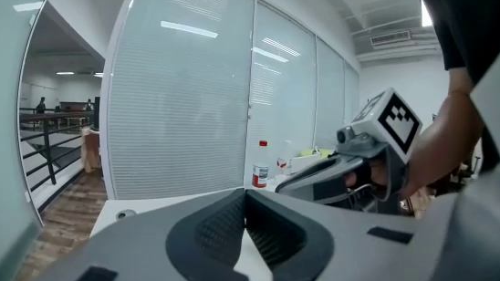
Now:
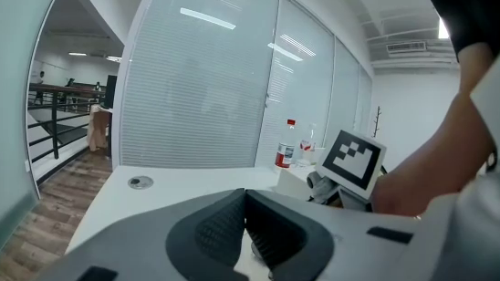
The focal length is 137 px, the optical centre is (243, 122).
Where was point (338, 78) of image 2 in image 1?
[325, 76]
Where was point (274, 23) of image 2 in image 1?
[251, 29]
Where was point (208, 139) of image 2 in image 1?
[194, 150]
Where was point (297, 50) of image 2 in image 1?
[281, 52]
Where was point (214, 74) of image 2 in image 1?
[195, 86]
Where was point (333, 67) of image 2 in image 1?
[319, 66]
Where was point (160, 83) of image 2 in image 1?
[142, 101]
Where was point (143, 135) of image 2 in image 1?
[132, 152]
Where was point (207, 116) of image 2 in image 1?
[191, 128]
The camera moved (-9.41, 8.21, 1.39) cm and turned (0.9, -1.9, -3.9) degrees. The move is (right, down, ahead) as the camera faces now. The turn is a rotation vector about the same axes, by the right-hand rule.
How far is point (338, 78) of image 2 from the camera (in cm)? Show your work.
In image 1: (325, 76)
Lens distortion: too large to triangulate
Depth: about 177.1 cm
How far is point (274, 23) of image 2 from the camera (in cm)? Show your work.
In image 1: (251, 29)
Lens distortion: too large to triangulate
Depth: about 115.7 cm
